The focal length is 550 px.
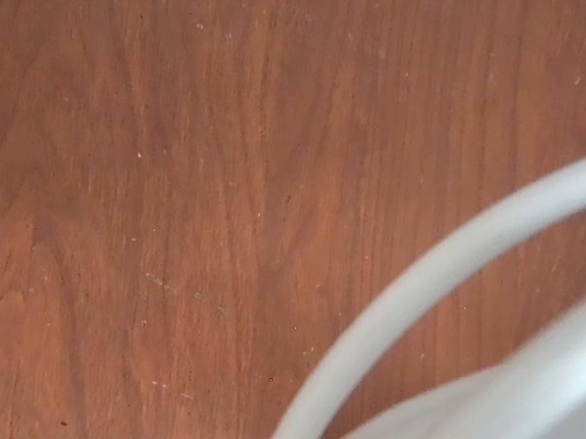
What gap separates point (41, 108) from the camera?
0.204 meters

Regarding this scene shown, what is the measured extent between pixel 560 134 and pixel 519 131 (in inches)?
0.66

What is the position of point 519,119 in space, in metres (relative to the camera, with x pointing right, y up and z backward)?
(0.087, 0.034, -0.232)

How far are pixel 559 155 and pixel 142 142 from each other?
0.534 feet

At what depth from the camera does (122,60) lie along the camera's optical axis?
21.1cm

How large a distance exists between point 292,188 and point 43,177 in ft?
0.303

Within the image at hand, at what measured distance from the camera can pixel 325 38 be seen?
22.4 cm

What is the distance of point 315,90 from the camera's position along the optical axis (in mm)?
221

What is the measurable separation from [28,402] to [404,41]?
0.191m

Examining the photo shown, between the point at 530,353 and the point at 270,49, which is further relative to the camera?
the point at 270,49

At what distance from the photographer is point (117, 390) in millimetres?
194

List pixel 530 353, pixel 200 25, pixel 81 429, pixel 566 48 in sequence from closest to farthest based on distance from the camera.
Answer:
pixel 530 353 < pixel 81 429 < pixel 200 25 < pixel 566 48

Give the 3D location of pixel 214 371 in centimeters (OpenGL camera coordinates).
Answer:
(-3.0, -5.5, -20.1)

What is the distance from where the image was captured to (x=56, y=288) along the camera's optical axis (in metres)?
0.196

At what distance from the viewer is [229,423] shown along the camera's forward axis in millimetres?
199

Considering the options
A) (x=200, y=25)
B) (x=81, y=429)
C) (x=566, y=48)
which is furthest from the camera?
(x=566, y=48)

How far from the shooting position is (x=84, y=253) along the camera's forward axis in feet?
0.654

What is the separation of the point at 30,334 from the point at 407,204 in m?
0.150

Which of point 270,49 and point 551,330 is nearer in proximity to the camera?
point 551,330

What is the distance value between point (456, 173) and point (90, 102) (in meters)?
0.142

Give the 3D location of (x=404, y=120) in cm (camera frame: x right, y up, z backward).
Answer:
(4.2, 3.3, -22.4)

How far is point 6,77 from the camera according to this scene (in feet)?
0.669

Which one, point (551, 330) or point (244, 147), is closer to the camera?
point (551, 330)
